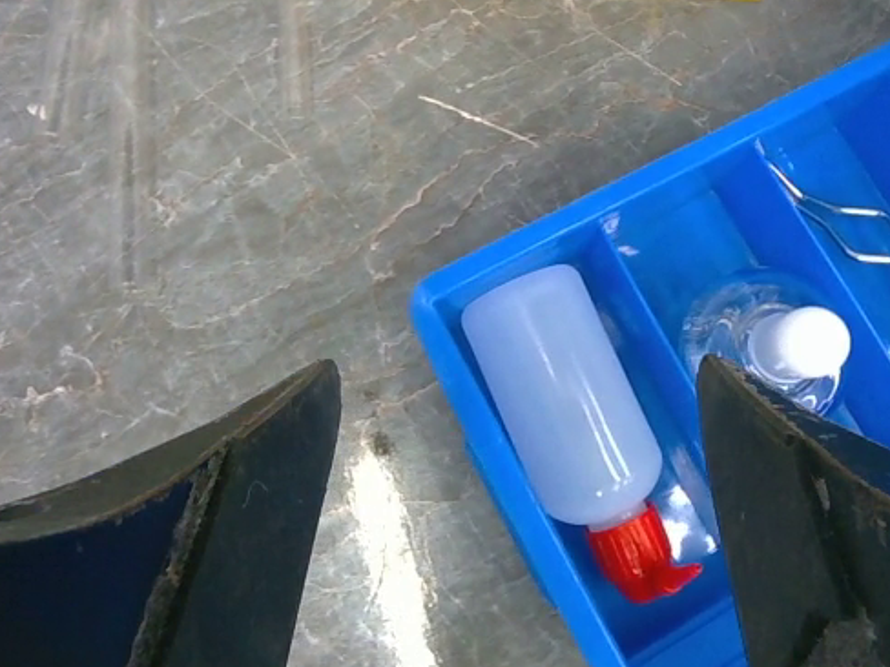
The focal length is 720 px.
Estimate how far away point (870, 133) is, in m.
0.373
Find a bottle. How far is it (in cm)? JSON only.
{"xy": [568, 403], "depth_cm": 30.1}
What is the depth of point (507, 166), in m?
0.382
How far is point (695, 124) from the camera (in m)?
0.394
